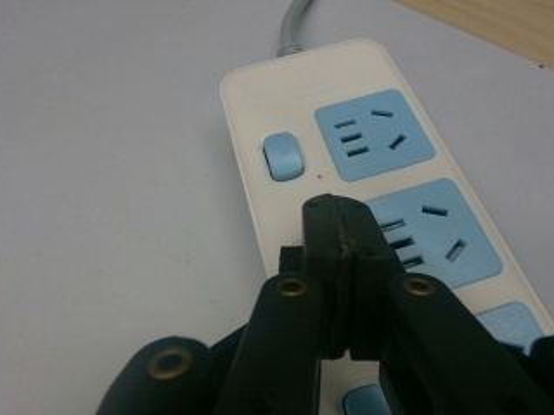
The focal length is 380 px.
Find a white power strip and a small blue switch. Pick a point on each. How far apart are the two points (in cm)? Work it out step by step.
White power strip: pixel (279, 104), depth ~ 14.1 cm
Small blue switch: pixel (284, 156), depth ~ 12.7 cm
Gap in the image plane ~ 2.2 cm
Depth gap = 14.1 - 12.7 = 1.4 cm
Distance = sqrt(gap in the image plane**2 + depth gap**2) = sqrt(2.2**2 + 1.4**2) = 2.6 cm
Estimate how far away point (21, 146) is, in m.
0.180
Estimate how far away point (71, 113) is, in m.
0.189
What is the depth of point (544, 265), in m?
0.135
